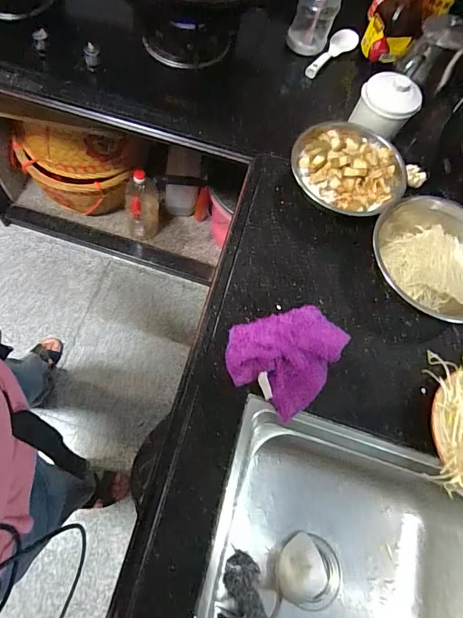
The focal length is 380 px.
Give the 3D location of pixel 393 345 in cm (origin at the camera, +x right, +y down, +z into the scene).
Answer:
(26.2, 5.0, 69.4)

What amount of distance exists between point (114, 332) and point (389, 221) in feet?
3.135

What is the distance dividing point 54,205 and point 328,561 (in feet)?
4.315

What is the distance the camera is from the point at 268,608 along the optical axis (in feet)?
2.357

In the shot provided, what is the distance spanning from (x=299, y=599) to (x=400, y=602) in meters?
0.189

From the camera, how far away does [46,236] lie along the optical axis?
138.8 cm

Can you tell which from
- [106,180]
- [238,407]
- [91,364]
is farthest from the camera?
[91,364]

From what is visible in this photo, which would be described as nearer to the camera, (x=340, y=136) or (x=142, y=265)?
(x=340, y=136)

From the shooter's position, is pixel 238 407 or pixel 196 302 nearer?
pixel 238 407

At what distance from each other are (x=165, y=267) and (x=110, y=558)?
917mm

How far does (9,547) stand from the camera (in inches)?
15.66

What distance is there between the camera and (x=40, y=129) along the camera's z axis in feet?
3.353

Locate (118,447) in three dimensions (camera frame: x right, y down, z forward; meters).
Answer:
(-0.372, 0.422, 1.237)

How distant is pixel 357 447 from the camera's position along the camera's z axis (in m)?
0.656

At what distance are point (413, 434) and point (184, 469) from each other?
34.9cm

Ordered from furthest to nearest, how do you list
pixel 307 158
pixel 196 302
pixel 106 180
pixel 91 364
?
pixel 196 302, pixel 91 364, pixel 106 180, pixel 307 158

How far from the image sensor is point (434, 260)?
69.3 cm

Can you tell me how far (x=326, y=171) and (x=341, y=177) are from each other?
0.031 metres

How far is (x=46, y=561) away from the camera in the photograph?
1135 millimetres

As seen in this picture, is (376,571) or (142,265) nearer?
(376,571)

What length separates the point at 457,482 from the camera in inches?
23.35

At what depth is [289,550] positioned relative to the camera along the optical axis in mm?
767

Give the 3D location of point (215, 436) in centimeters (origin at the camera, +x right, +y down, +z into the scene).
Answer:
(-3.2, 18.4, 60.9)
